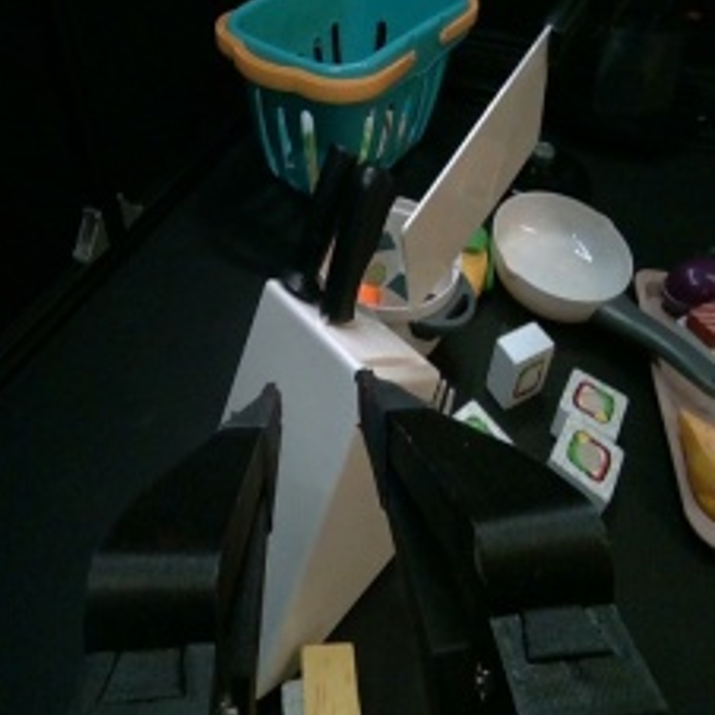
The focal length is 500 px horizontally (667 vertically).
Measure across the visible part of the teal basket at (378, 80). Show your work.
True size ≈ 25.5 cm
Edge pixels: (253, 110), (477, 14)
Size in the image = √((477 - 253)² + (110 - 14)²) = 244 px
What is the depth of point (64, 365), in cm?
39.5
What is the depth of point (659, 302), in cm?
42.2
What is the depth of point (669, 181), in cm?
53.1
